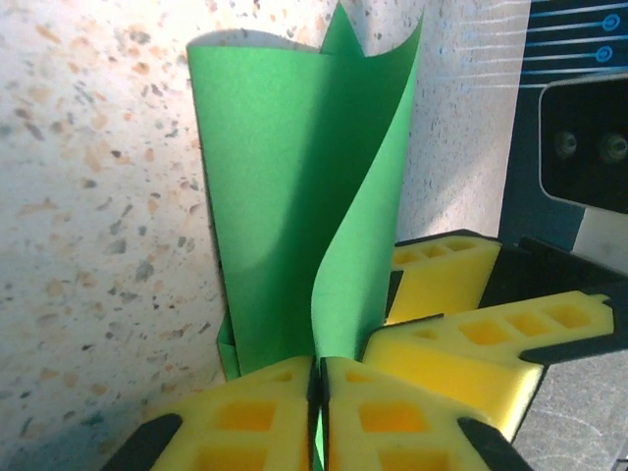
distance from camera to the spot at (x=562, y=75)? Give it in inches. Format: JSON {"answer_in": 21.0}
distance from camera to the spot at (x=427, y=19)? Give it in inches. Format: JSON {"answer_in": 6.7}
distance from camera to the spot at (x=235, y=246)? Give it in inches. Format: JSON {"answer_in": 3.3}
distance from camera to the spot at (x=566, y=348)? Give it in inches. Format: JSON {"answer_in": 3.3}
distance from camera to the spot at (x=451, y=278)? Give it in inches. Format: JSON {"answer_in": 5.6}
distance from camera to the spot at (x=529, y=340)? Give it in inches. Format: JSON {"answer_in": 3.5}
